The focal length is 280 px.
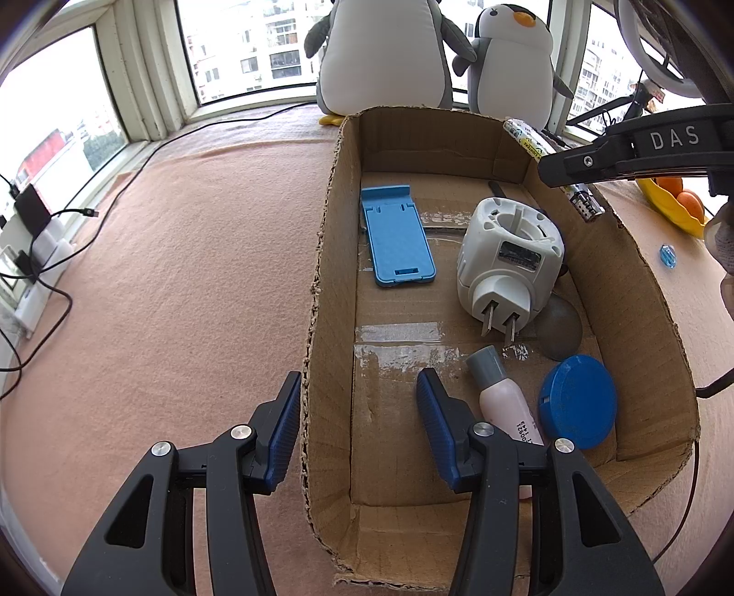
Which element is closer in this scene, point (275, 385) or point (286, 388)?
point (286, 388)

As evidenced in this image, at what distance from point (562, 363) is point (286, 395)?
130mm

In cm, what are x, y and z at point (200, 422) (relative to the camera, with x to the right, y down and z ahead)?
(-8.5, 6.2, 12.3)

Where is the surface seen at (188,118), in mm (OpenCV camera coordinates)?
(-338, -367, 386)

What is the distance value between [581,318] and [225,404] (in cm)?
22.0

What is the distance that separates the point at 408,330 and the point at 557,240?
91 mm

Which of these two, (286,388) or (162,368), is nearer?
(286,388)

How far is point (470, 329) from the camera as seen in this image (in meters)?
0.143

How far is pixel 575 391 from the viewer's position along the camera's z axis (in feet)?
0.337

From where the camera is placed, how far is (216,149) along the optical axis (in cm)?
28.8

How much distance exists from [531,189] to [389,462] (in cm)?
24.5

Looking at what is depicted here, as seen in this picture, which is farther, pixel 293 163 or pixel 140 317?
pixel 293 163

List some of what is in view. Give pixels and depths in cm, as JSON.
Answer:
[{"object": "patterned lighter", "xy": [525, 139], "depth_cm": 12.8}, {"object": "blue phone stand", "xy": [396, 241], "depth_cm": 17.1}, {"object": "cardboard box", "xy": [324, 284], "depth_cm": 9.5}, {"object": "pink bottle", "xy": [505, 404], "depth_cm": 10.2}, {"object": "round blue lid", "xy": [577, 401], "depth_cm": 10.0}, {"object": "white plug adapter", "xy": [509, 266], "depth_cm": 11.6}]

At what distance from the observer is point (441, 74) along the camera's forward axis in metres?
0.253

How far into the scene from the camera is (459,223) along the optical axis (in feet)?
0.616

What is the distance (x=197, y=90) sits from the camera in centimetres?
36.7

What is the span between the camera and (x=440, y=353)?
137mm

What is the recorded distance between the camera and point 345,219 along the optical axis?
140 millimetres
